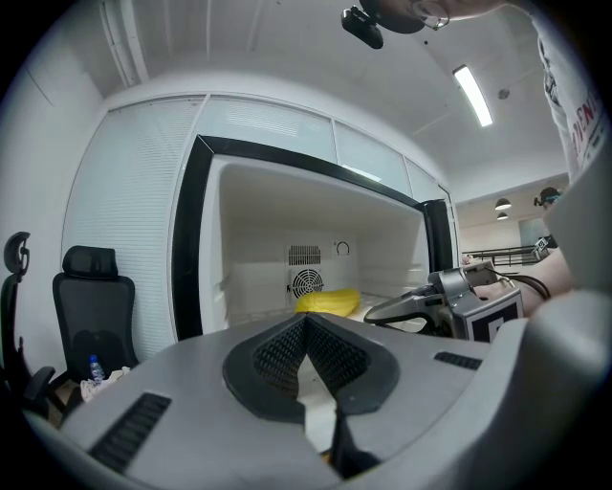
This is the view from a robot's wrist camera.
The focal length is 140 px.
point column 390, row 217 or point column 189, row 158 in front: point column 189, row 158
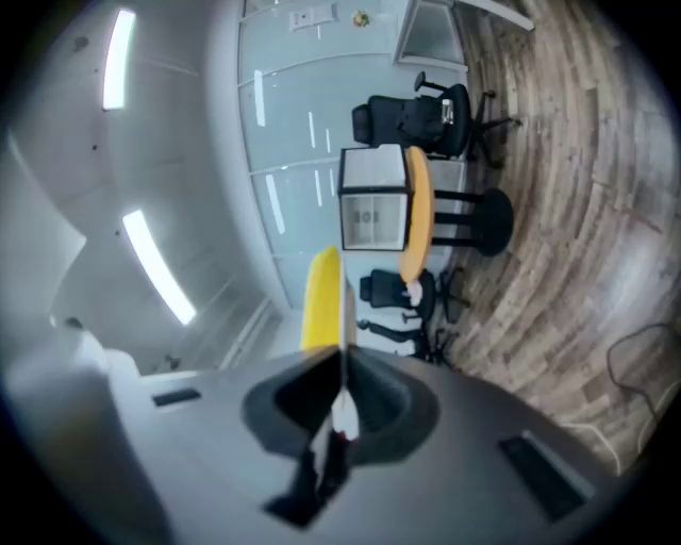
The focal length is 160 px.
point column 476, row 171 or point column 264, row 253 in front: point column 476, row 171
